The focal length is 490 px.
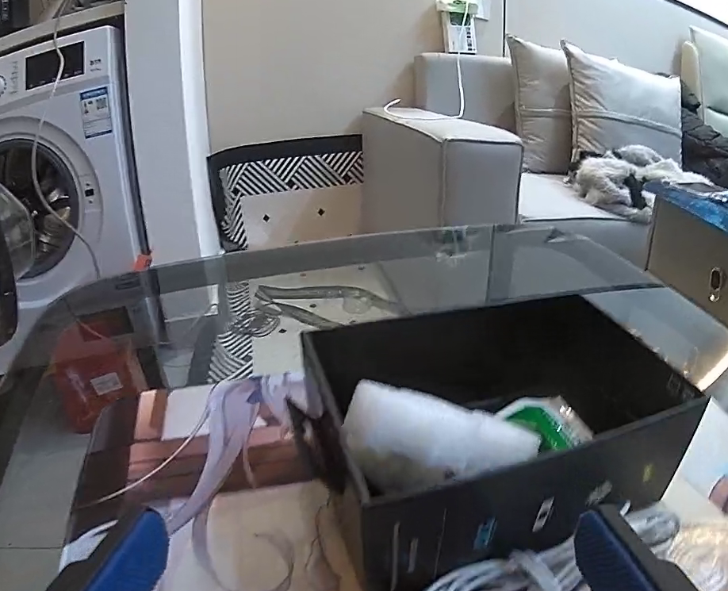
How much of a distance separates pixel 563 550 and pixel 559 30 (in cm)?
193.8

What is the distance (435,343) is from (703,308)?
76.8cm

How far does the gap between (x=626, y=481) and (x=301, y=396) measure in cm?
20.9

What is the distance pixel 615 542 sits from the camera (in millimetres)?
84

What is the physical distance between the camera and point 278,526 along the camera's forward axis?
0.731ft

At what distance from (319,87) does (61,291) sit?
3.393ft

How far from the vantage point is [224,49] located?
1425 millimetres

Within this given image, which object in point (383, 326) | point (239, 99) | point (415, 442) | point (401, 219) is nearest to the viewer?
point (415, 442)

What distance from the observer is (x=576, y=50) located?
128.2 cm

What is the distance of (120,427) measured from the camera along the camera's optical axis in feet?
0.954

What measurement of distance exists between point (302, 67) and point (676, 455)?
1.603m

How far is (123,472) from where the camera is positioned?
255 millimetres

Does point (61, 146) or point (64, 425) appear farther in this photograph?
point (61, 146)

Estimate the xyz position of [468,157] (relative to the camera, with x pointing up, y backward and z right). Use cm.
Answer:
(28.3, -94.6, 20.7)

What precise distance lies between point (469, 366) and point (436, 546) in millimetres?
134

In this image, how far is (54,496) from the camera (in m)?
0.232

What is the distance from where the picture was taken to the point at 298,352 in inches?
15.12

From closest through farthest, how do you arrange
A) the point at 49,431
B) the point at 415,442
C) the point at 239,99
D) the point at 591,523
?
the point at 591,523 → the point at 415,442 → the point at 49,431 → the point at 239,99

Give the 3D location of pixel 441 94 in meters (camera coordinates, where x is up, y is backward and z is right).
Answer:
(0.673, -1.503, 0.248)

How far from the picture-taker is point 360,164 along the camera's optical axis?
168.2cm

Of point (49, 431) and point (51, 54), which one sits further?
point (51, 54)

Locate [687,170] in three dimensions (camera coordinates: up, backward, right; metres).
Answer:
(0.495, -1.439, 1.151)

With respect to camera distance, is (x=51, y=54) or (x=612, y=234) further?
(x=612, y=234)
